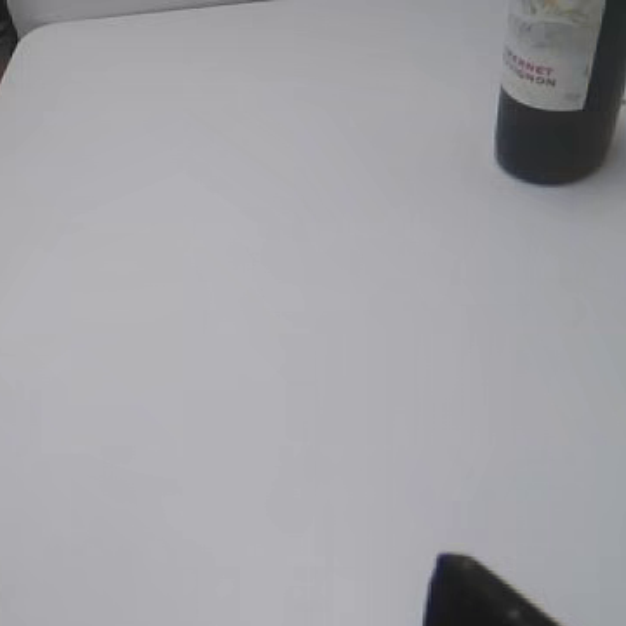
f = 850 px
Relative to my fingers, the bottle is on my right.
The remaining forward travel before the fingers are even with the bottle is 282 mm.
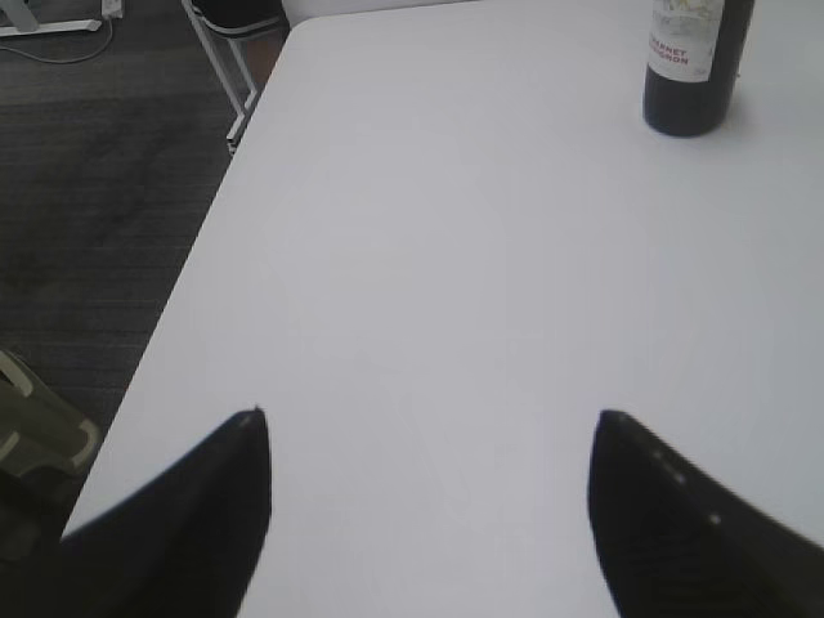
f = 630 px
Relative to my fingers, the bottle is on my right.
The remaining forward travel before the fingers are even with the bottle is 284 mm.
